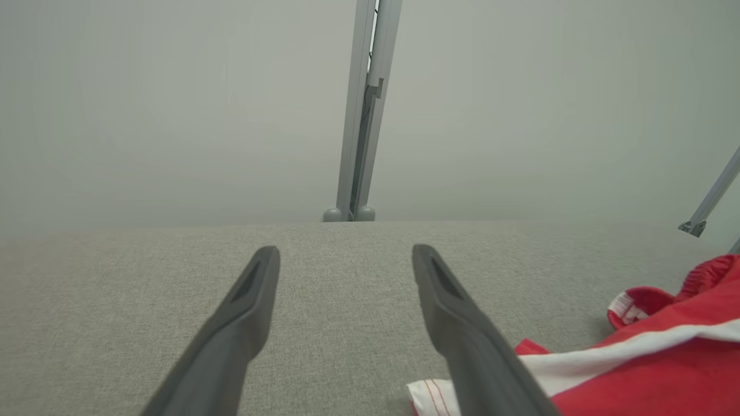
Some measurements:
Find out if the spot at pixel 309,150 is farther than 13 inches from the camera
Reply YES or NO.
YES
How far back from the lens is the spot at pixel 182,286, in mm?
about 266 millimeters
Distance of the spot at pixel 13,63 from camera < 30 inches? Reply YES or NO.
YES
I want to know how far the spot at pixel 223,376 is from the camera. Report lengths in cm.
about 6.3 centimeters
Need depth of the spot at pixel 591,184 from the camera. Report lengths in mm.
about 851 millimeters
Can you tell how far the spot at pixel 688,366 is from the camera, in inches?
about 7.7 inches
